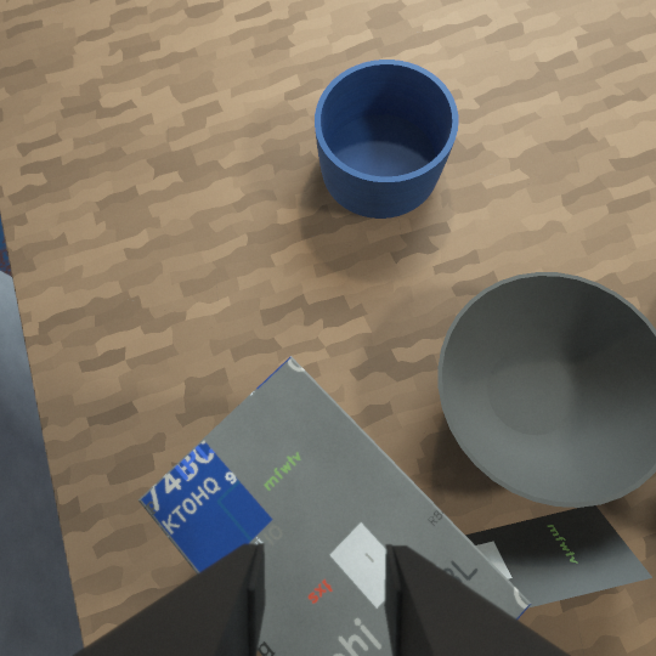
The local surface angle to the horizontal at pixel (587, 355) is 39°.
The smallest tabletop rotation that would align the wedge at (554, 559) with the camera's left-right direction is 13°.
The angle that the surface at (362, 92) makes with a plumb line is 2°.
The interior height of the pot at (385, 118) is 5.6 cm.
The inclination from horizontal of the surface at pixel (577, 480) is 57°.
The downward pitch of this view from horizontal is 75°.
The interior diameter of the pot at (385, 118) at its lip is 10.1 cm.
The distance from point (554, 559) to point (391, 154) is 33.9 cm.
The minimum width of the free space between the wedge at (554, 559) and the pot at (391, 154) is 25.8 cm.
